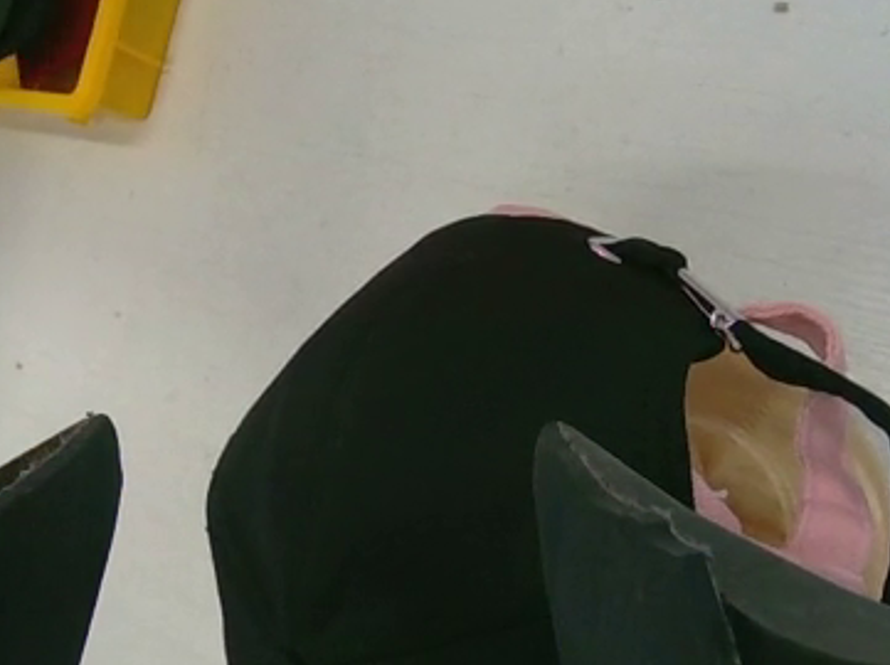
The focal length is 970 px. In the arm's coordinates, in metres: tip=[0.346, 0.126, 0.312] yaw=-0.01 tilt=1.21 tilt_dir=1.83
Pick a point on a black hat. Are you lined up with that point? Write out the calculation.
Black hat: pixel (440, 543)
Where the gripper would land if lowered vertically: (501, 473)
Gap right in the picture ≈ -0.012 m
Gap up in the picture ≈ -0.014 m
Picture right, in the arm's axes = (cos(yaw), sin(yaw)) = (cos(-0.01), sin(-0.01)) = (1.000, -0.010)
Picture up, in the arm's axes = (-sin(yaw), cos(yaw)) = (0.010, 1.000)
Move = gap right · picture right + gap up · picture up = -0.012 · (1.000, -0.010) + (-0.014) · (0.010, 1.000) = (-0.012, -0.014) m
Goal = tip + move = (0.346, 0.126) + (-0.012, -0.014) = (0.334, 0.112) m
Distance to move = √((-0.012)² + (-0.014)²) = 0.018 m
Lined up (within 0.02 m)? 0.018 < 0.02, so yes
